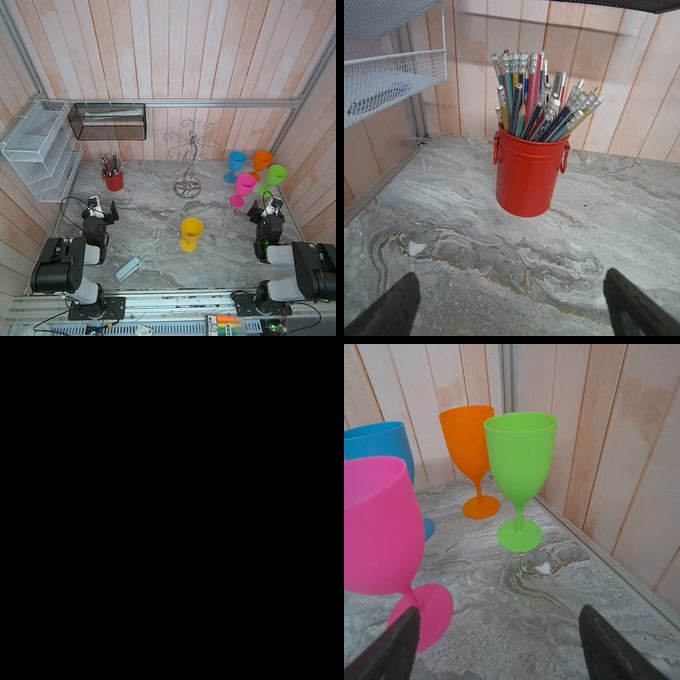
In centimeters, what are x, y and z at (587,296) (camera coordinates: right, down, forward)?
(8.0, 12.8, 19.8)

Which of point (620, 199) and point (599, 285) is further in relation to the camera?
point (620, 199)

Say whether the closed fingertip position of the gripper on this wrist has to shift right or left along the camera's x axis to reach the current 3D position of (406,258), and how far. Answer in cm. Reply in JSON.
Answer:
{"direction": "left", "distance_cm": 12.0}

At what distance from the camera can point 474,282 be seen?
0.654ft

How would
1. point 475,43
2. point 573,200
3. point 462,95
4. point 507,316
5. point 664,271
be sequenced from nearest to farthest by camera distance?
point 507,316 → point 664,271 → point 573,200 → point 475,43 → point 462,95

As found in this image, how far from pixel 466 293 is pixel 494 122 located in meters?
0.37

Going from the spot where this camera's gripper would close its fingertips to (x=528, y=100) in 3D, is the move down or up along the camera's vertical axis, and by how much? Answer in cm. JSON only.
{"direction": "up", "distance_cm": 13.0}

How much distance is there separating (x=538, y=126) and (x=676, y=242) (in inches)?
10.15

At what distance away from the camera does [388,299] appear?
0.239 ft

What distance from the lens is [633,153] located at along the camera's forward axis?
48.6cm

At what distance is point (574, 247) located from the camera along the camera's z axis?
245 millimetres

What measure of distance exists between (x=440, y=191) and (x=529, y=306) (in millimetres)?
202

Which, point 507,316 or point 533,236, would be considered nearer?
point 507,316

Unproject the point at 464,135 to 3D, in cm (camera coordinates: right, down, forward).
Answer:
(-12.0, -7.4, 47.2)

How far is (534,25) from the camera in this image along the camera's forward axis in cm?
38.5

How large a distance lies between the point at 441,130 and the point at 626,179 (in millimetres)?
450

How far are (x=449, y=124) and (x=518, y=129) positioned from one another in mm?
330

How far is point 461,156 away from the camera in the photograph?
1.300 ft

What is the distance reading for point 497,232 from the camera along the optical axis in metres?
0.25

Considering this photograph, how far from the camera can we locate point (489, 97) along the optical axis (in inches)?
17.89

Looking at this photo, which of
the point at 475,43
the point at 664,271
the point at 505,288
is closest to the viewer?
the point at 505,288

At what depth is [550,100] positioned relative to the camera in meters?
0.18

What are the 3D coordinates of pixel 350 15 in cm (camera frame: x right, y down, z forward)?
(-19.2, -16.9, 22.8)

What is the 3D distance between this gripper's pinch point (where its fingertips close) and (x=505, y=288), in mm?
124

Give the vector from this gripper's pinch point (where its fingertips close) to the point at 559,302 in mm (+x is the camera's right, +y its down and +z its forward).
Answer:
(51, 76, 98)

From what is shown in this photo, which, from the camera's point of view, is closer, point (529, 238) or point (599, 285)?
point (599, 285)

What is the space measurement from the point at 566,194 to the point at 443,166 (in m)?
0.23
